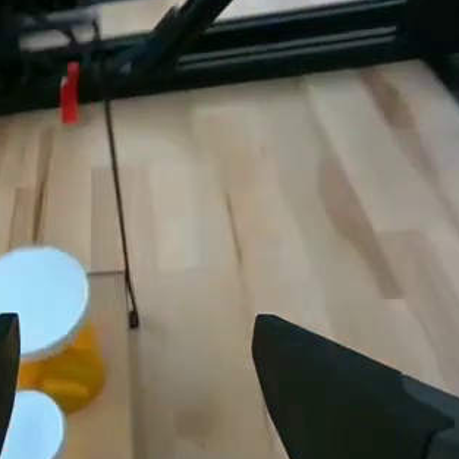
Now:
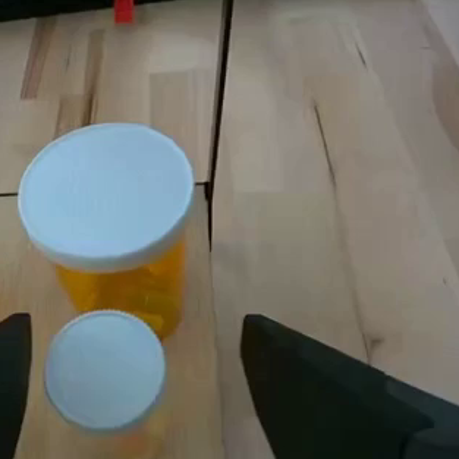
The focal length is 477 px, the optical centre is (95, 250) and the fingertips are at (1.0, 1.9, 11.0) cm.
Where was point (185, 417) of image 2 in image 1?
out of view
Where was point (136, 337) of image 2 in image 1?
[48, 411]
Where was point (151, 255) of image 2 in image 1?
[60, 349]
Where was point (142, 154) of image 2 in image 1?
[55, 274]
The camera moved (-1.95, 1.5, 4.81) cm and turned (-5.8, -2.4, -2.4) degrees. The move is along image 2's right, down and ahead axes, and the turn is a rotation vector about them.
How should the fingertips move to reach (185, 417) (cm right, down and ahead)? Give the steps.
Same point in image 1: out of view, so can't triangulate
Depth by eye: about 15.0 cm
Right of the camera = (x - centre x) * depth / focal length = (185 - 95) * 15.0 / 477 = 2.8 cm
Down from the camera = (y - centre y) * depth / focal length = (417 - 250) * 15.0 / 477 = 5.3 cm
From the fingertips = (right, down, depth) - fingertips = (2.8, 5.3, 15.0) - (1.0, 1.9, 11.0) = (1.8, 3.4, 4.0) cm
If I closed now, would that point be between the fingertips? no
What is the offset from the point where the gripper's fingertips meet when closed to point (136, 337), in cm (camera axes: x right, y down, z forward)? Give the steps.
Same point in image 1: (48, 411)
Lens distortion: small
With the camera's turn undone = (48, 411) rotated by (5.8, 2.4, 2.4) degrees = (64, 357)
Shift in x = 64 - 136 = -72 px
Pixels from centre = 64 - 95 = -31 px
Depth = (focal length * move right - pixels from centre * move ahead) / shift = (477 * (-1.95) - (-31) * 4.81) / (-72) = (-930.15 - (-149.11)) / (-72) = -781.04 / (-72) = 10.8 cm
Right of the camera = (x - centre x) * depth / focal length = (136 - 95) * 10.8 / 477 = 0.9 cm
Down from the camera = (y - centre y) * depth / focal length = (337 - 250) * 10.8 / 477 = 2.0 cm
From the fingertips = (right, down, depth) - fingertips = (0.9, 2.0, 10.8) - (1.0, 1.9, 11.0) = (-0.1, 0.1, -0.2) cm
If I closed now, would that point be between the fingertips? yes
